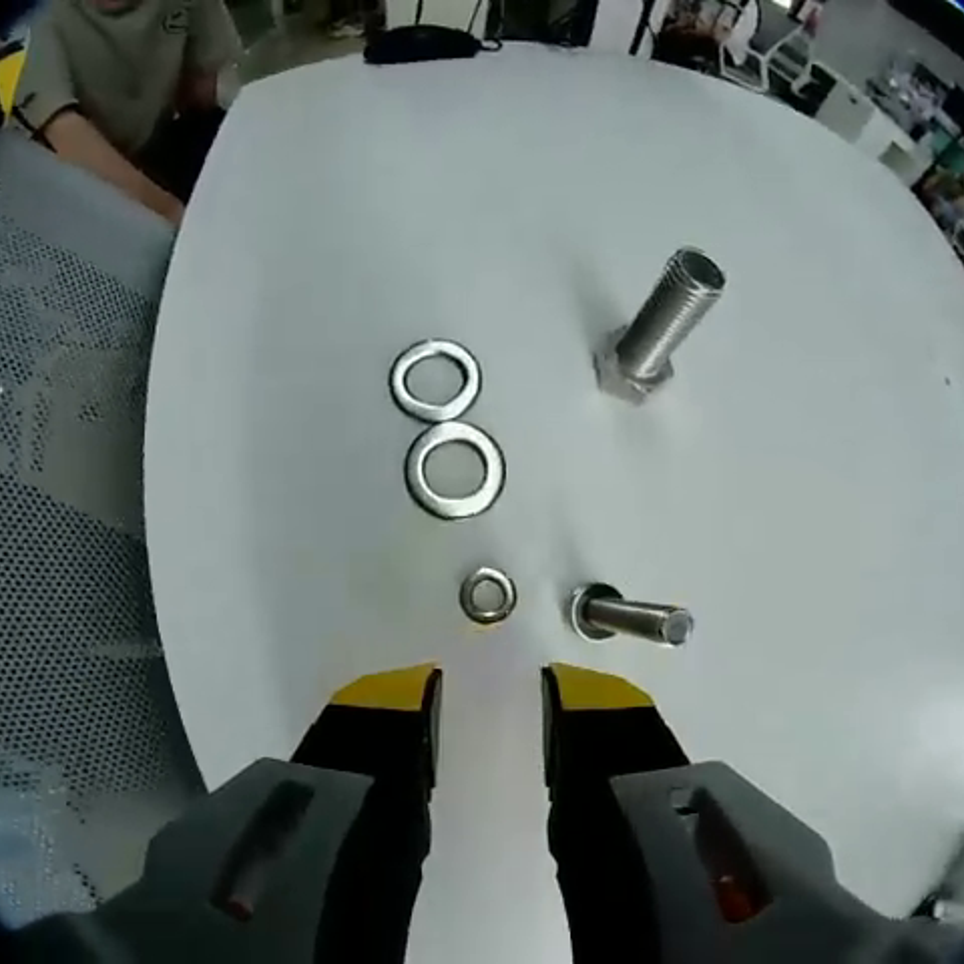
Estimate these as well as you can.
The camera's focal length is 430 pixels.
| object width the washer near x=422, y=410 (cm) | 3.4 |
